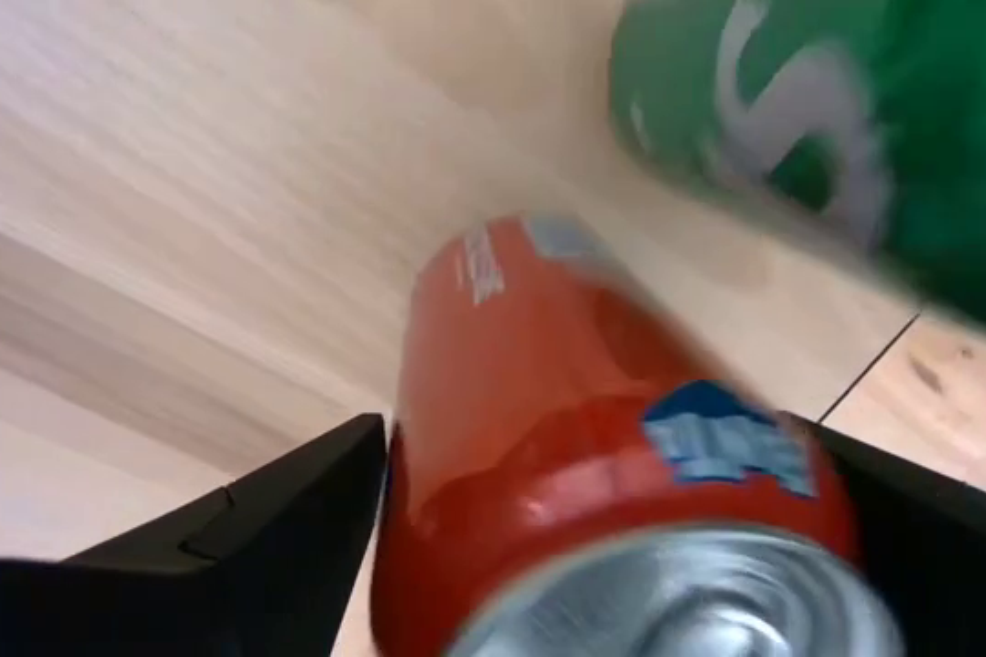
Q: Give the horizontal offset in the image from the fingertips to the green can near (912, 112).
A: right by 26 millimeters
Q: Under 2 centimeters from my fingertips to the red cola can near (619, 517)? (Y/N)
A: N
